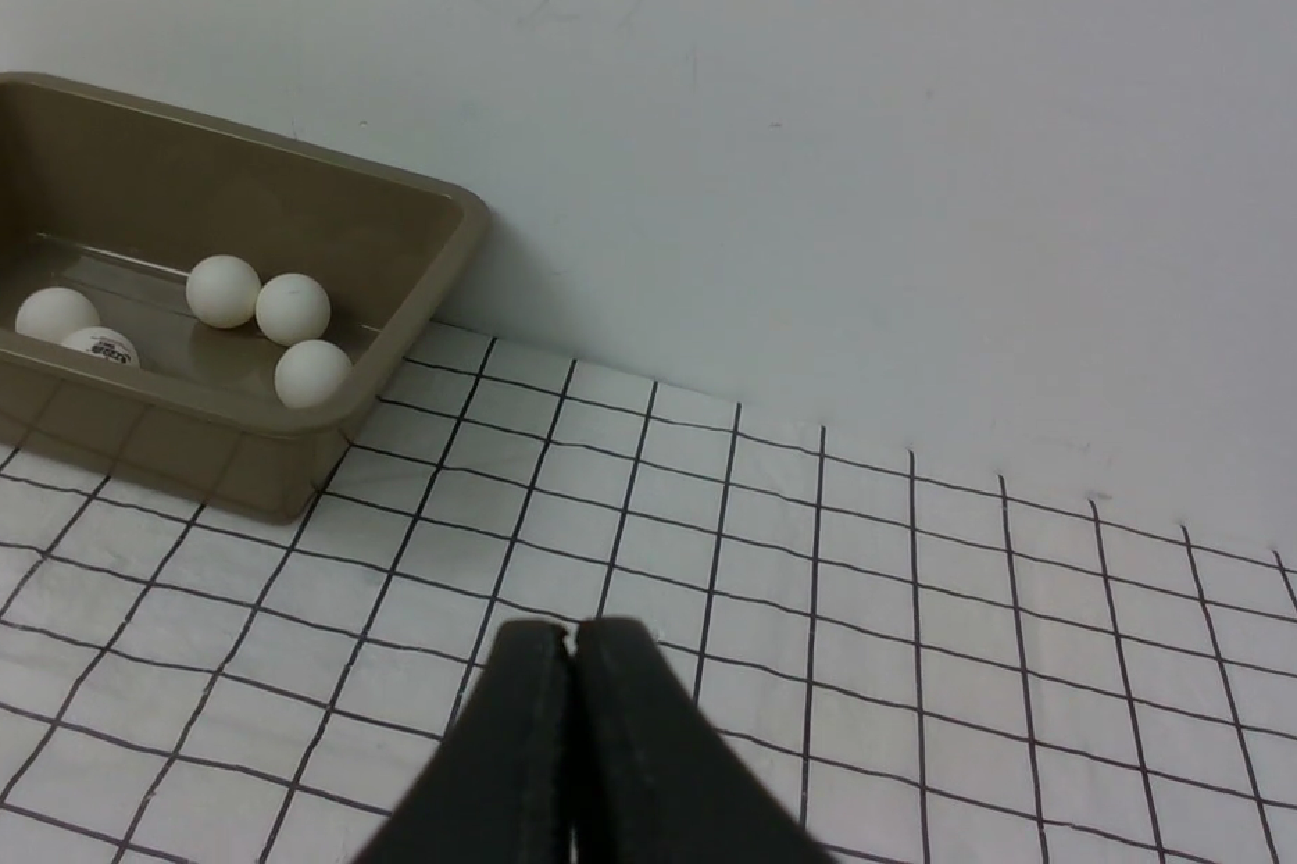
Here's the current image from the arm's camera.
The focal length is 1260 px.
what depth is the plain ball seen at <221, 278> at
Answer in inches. Maybe 27.1 inches.
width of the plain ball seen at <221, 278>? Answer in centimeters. 3.8 centimeters wide.
